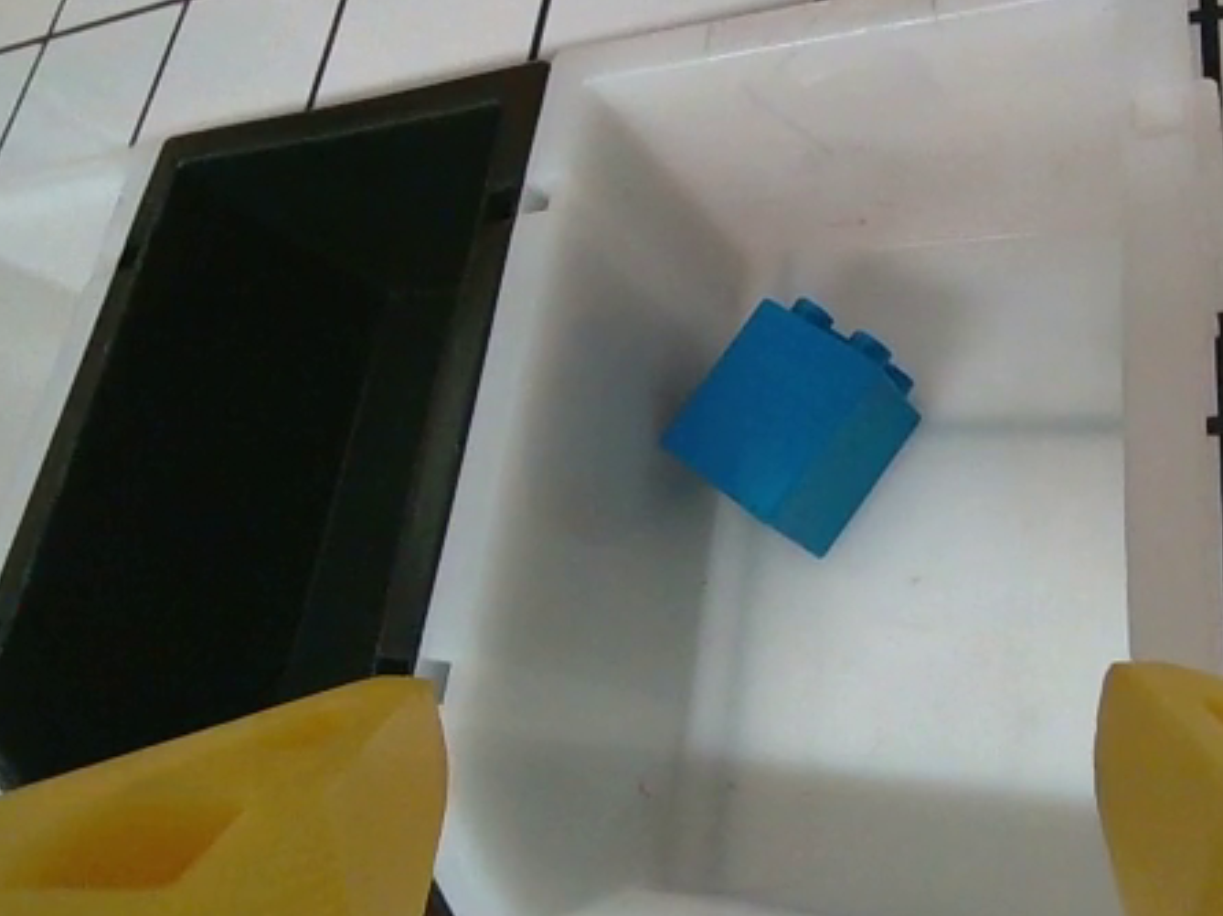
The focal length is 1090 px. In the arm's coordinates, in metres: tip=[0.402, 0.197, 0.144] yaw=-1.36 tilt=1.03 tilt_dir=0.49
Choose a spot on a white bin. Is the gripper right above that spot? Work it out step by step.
White bin: at (744, 755)
Where the gripper would land: (1061, 829)
Offset right in the picture: about -0.063 m
Offset up in the picture: about 0.018 m
Picture right, in the arm's axes = (cos(yaw), sin(yaw)) = (cos(-1.36), sin(-1.36)) = (0.209, -0.978)
Picture up, in the arm's axes = (-sin(yaw), cos(yaw)) = (0.978, 0.209)
Move = offset right * picture right + offset up * picture up = -0.063 * (0.209, -0.978) + 0.018 * (0.978, 0.209) = (0.004, 0.065) m
Target = tip + move = (0.402, 0.197) + (0.004, 0.065) = (0.406, 0.262) m
Length of the move = sqrt(0.004^2 + 0.065^2) = 0.065 m
Lined up (within 0.02 m)? 0.065 >= 0.02, so no
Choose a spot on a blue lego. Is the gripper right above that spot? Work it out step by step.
Blue lego: at (799, 420)
Where the gripper would land: (1061, 829)
Offset right in the picture: about -0.033 m
Offset up in the picture: about 0.074 m
Picture right, in the arm's axes = (cos(yaw), sin(yaw)) = (cos(-1.36), sin(-1.36)) = (0.209, -0.978)
Picture up, in the arm's axes = (-sin(yaw), cos(yaw)) = (0.978, 0.209)
Move = offset right * picture right + offset up * picture up = -0.033 * (0.209, -0.978) + 0.074 * (0.978, 0.209) = (0.065, 0.048) m
Target = tip + move = (0.402, 0.197) + (0.065, 0.048) = (0.467, 0.245) m
Length of the move = sqrt(0.065^2 + 0.048^2) = 0.081 m
Lined up (within 0.02 m)? 0.081 >= 0.02, so no
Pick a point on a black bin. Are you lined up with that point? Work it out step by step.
Black bin: at (226, 549)
Where the gripper would land: (1061, 829)
Offset right in the picture: about -0.190 m
Offset up in the picture: about 0.070 m
Picture right, in the arm's axes = (cos(yaw), sin(yaw)) = (cos(-1.36), sin(-1.36)) = (0.209, -0.978)
Picture up, in the arm's axes = (-sin(yaw), cos(yaw)) = (0.978, 0.209)
Move = offset right * picture right + offset up * picture up = -0.190 * (0.209, -0.978) + 0.070 * (0.978, 0.209) = (0.029, 0.200) m
Target = tip + move = (0.402, 0.197) + (0.029, 0.200) = (0.431, 0.397) m
Length of the move = sqrt(0.029^2 + 0.200^2) = 0.202 m
Lined up (within 0.02 m)? 0.202 >= 0.02, so no
